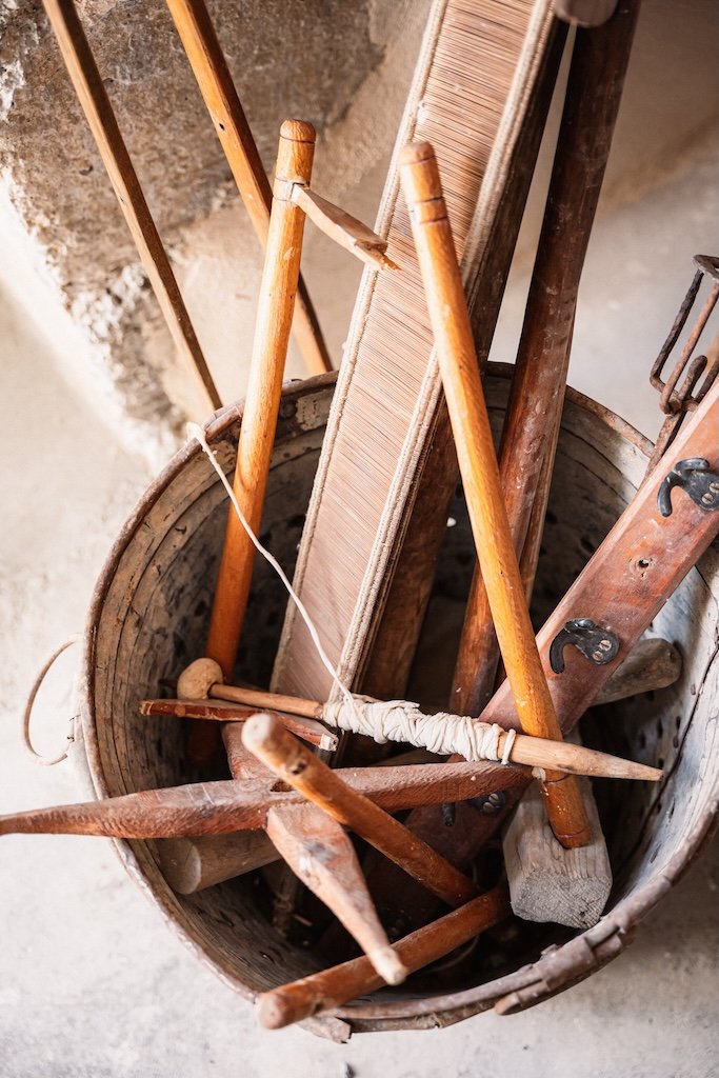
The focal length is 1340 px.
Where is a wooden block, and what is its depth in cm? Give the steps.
Location: (555, 865)
Endpoints: (527, 790), (578, 927)
Apparent size = sqrt((578 - 527)^2 + (927 - 790)^2) = 146 px
Real size ≈ 7.8 cm
Distance = focal length * real size / apparent size = 1340 * 7.8 / 146 = 71.6 cm
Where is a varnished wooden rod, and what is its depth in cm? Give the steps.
Location: (547, 328)
Endpoints: (473, 712), (623, 0)
Apparent size = sqrt((623 - 473)^2 + (712 - 0)^2) = 728 px
Real size ≈ 38.7 cm
Distance = focal length * real size / apparent size = 1340 * 38.7 / 728 = 71.2 cm
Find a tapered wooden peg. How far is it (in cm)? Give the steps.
Location: (353, 807)
Endpoints: (244, 723), (468, 898)
Apparent size = sqrt((468 - 244)^2 + (898 - 723)^2) = 284 px
Real size ≈ 12.9 cm
Distance = focal length * real size / apparent size = 1340 * 12.9 / 284 = 60.9 cm
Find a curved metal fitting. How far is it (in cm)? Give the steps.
Location: (583, 642)
Endpoints: (550, 646), (617, 639)
Apparent size = sqrt((617 - 550)^2 + (646 - 639)^2) = 67 px
Real size ≈ 3.5 cm
Distance = focal length * real size / apparent size = 1340 * 3.5 / 67 = 70.0 cm
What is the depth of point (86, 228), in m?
0.91
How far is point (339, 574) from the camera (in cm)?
75.5
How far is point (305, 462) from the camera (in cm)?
81.6
